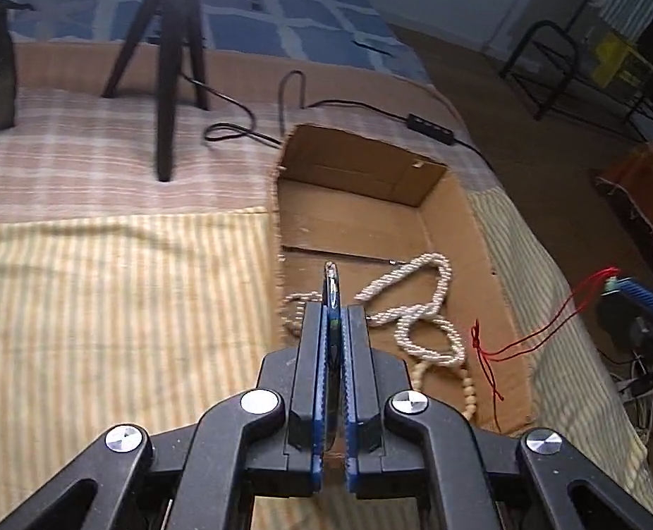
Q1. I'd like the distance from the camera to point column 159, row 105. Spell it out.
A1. Thirty-one centimetres.

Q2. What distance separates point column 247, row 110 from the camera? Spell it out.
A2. Forty-three centimetres.

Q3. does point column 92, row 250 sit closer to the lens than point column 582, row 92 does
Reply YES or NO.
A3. YES.

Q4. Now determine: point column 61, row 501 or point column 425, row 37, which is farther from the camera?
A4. Point column 425, row 37.

